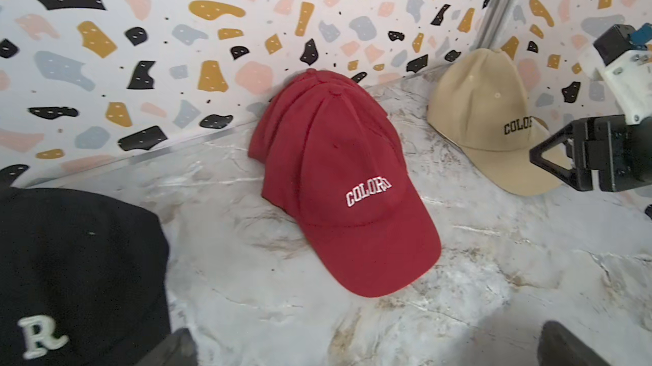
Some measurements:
1. To reach the black cap at pixel column 32, row 281, does the red cap at pixel column 338, row 181 need to go left or right, judging by the image?
Left
2. Along the camera's depth axis, is the black cap at pixel column 32, row 281 closer or farther than the red cap at pixel column 338, row 181?
Closer
3. relative to the red cap at pixel column 338, row 181, is the black cap at pixel column 32, row 281 down or up in the photo
Down
